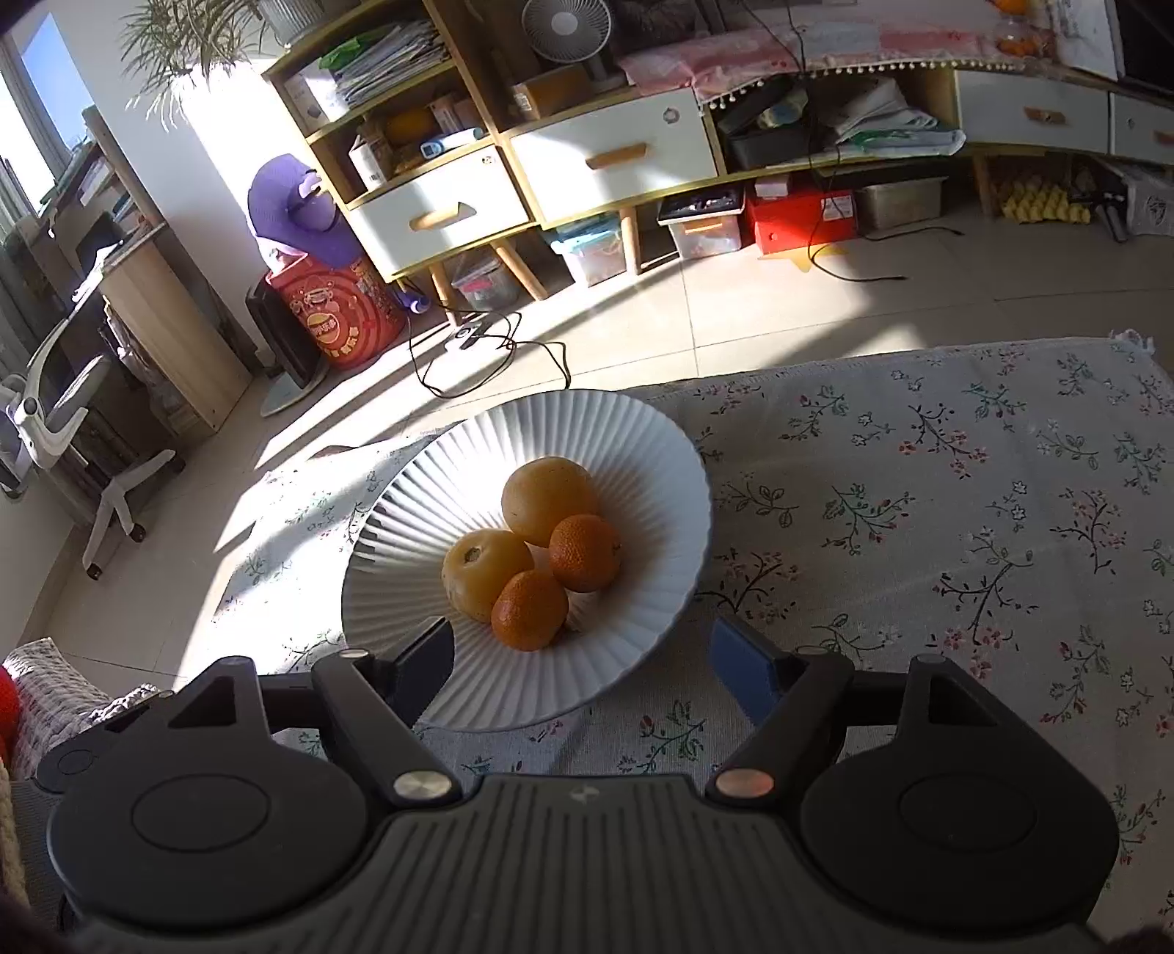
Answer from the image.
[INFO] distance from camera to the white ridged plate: 28.6cm.
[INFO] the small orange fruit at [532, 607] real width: 3.0cm.
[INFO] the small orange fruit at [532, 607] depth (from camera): 23.6cm.
